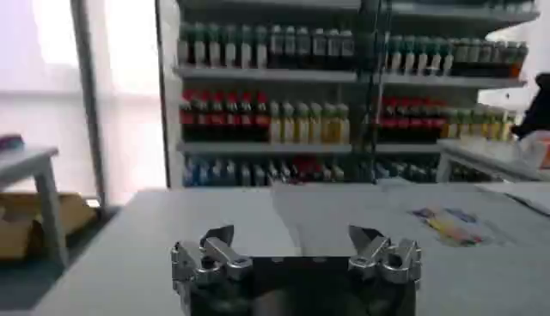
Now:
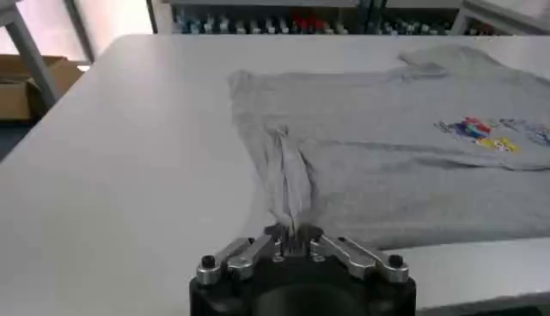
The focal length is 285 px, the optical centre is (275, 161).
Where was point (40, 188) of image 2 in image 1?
out of view
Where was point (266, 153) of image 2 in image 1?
out of view
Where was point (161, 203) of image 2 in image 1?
out of view
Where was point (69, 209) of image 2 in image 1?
out of view
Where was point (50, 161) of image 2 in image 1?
out of view
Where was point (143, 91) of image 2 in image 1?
[155, 255]
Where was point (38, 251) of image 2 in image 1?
out of view
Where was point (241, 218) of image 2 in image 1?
out of view
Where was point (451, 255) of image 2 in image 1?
out of view
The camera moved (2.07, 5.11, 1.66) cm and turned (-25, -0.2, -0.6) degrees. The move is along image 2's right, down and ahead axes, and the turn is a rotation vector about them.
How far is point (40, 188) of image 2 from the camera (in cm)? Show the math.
Same point in image 1: out of view, so can't triangulate
Estimated depth ≈ 26.8 cm
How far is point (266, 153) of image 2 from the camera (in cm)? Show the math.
Same point in image 1: out of view, so can't triangulate
Estimated depth ≈ 31.3 cm
